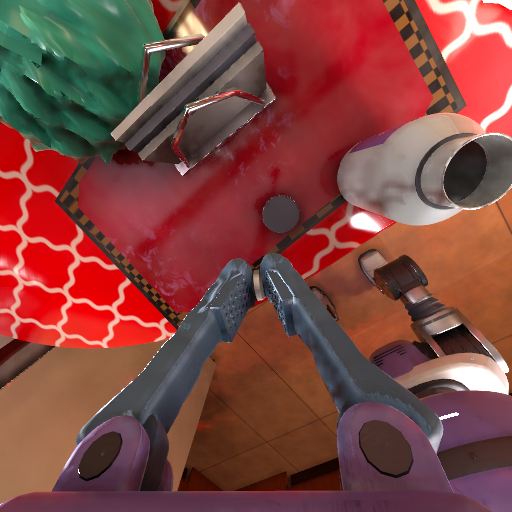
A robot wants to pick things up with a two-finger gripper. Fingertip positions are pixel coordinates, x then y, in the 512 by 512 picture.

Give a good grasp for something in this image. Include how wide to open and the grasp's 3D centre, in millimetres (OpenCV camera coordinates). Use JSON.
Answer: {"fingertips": [[254, 216], [305, 210]], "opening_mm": 69, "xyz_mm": [33, -58, 303]}

